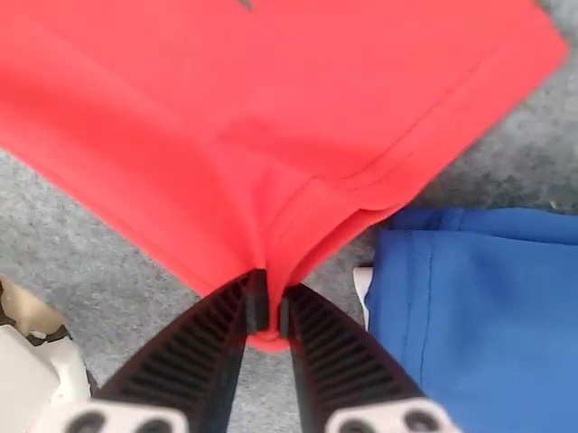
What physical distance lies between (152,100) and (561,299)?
156 millimetres

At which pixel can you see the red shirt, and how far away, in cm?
(272, 118), 13.9 cm

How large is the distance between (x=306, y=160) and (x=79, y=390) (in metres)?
0.186

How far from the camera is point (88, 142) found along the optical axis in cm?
14.7

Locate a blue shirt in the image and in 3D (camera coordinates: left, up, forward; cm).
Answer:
(479, 299), at (-6.3, -2.8, 14.2)

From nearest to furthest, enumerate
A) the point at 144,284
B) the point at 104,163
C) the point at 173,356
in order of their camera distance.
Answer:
the point at 173,356 < the point at 104,163 < the point at 144,284

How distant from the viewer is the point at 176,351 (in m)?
0.092

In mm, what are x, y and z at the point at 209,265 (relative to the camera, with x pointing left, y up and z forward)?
(34, -19, 158)

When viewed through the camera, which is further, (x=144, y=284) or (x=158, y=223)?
(x=144, y=284)

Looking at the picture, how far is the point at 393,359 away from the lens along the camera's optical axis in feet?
0.302

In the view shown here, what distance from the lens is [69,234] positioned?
0.185 meters

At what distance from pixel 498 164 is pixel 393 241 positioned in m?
0.048

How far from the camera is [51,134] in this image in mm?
146

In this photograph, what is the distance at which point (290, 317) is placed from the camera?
0.378 feet

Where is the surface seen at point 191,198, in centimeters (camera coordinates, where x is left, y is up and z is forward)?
(3.9, 0.7, 15.3)

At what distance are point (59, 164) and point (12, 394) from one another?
0.104 metres

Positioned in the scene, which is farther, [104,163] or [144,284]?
[144,284]

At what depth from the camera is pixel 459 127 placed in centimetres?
12.8

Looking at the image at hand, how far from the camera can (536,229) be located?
0.136m
